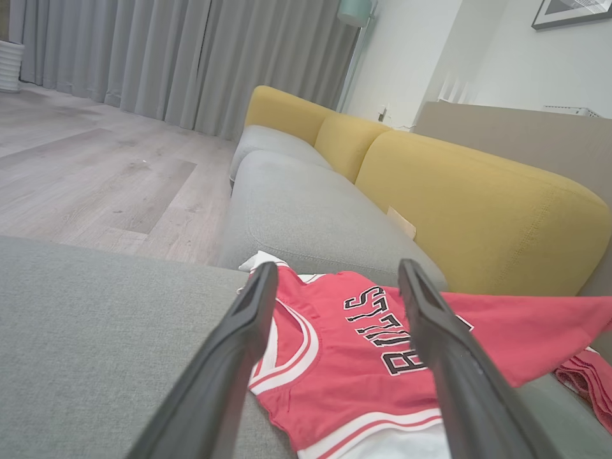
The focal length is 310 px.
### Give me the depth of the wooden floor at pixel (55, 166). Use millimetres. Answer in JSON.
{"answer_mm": 1542}

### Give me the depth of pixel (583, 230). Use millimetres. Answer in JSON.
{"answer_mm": 676}

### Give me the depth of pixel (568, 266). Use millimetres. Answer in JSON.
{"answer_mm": 706}

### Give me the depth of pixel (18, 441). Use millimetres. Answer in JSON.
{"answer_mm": 186}

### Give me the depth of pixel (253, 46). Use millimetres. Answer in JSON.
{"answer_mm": 3359}

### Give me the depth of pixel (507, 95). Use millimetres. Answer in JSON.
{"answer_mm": 1535}

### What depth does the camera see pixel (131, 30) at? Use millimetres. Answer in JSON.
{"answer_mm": 3125}

